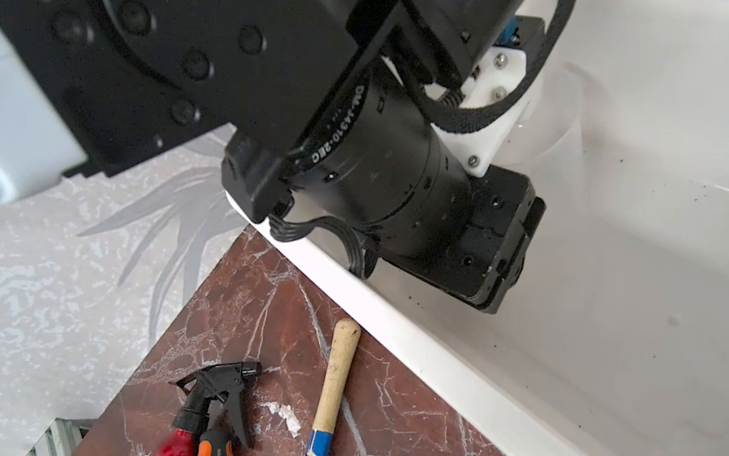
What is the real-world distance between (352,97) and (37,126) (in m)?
0.082

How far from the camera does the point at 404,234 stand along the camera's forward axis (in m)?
0.198

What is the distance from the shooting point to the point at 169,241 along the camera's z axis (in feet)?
1.807

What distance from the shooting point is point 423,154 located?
0.178 metres

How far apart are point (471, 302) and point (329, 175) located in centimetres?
10.8

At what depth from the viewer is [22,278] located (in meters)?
0.470

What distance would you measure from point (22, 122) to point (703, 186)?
1.178ft

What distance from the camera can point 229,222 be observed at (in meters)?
0.589

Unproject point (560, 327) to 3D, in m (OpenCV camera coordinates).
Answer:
(0.139, 0.066, 0.291)

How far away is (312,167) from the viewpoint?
0.145 metres

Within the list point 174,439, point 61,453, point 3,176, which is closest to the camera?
point 3,176

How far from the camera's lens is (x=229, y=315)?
47.1 centimetres

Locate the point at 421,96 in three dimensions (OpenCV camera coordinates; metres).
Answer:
(0.022, -0.046, 0.173)

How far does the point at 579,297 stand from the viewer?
0.294 metres

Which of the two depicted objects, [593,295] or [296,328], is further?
[296,328]

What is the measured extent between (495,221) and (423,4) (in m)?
0.109

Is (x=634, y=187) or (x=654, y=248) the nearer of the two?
(x=654, y=248)

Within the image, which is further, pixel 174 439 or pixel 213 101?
pixel 174 439

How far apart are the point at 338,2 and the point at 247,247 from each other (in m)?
0.413

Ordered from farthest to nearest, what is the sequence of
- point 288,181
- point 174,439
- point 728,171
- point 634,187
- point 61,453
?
point 61,453 > point 174,439 > point 634,187 > point 728,171 > point 288,181

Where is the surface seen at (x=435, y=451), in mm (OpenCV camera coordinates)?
(52, 153, 292)

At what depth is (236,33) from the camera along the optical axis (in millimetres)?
103

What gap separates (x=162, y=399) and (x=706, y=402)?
1.588ft
